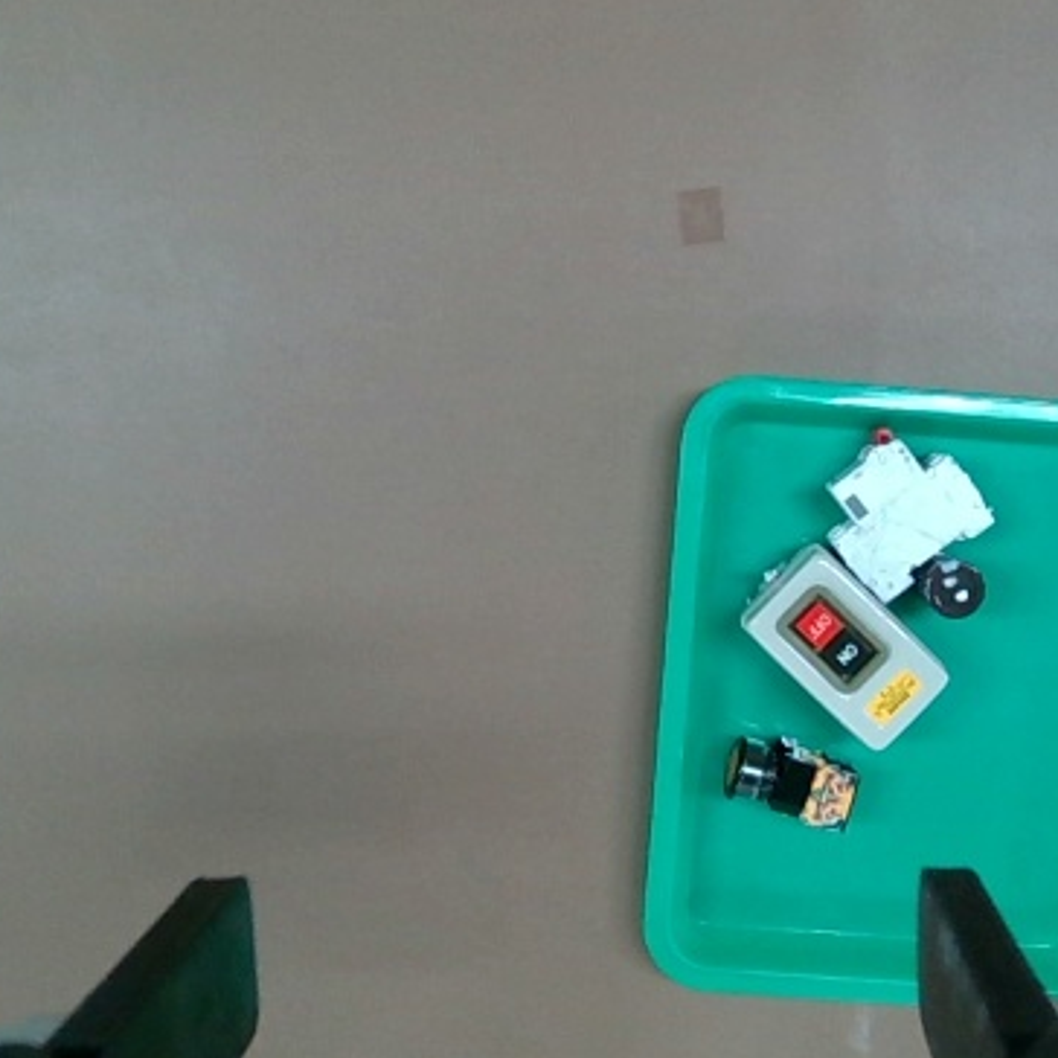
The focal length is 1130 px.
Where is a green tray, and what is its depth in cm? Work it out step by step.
Pixel: (1018, 774)
Edges: (885, 1000), (935, 392)
Size in the image = √((935 - 885)² + (1000 - 392)²) = 610 px
Real size ≈ 33.0 cm
Depth = focal length × real size / size in the image = 1130 × 33.0 / 610 = 61.1 cm
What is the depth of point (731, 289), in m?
0.61
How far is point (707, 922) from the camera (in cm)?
62.6
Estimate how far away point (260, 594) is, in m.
0.62
